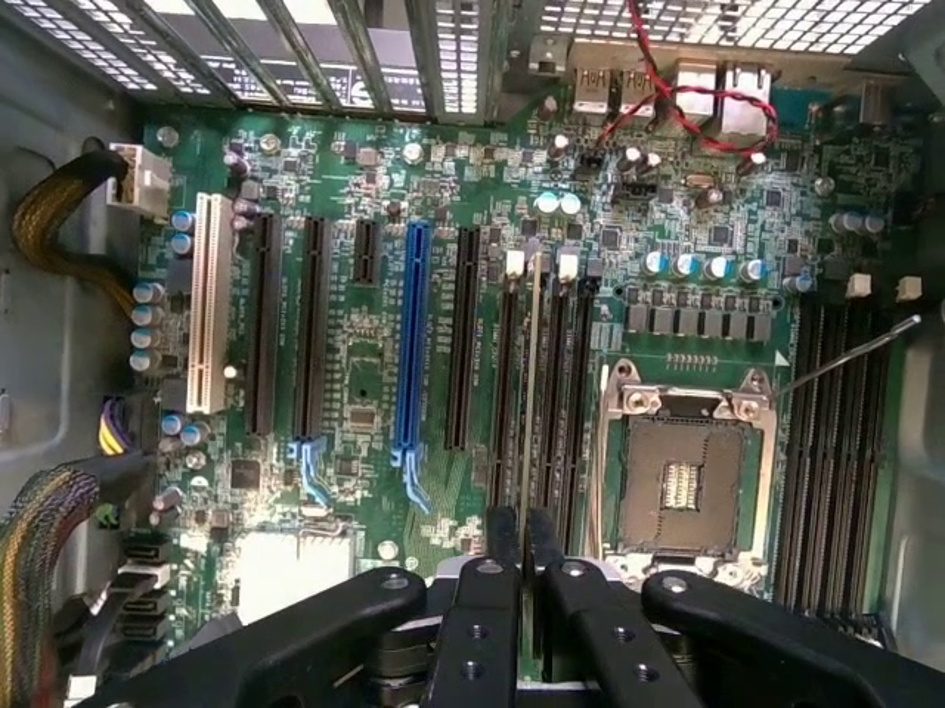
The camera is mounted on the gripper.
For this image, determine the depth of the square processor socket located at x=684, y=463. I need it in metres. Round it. 0.24m.
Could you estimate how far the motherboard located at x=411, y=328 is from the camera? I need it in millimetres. 229mm or so.
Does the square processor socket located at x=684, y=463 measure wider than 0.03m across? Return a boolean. True
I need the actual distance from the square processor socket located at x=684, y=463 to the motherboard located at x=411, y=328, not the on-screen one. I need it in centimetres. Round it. I get 13cm.
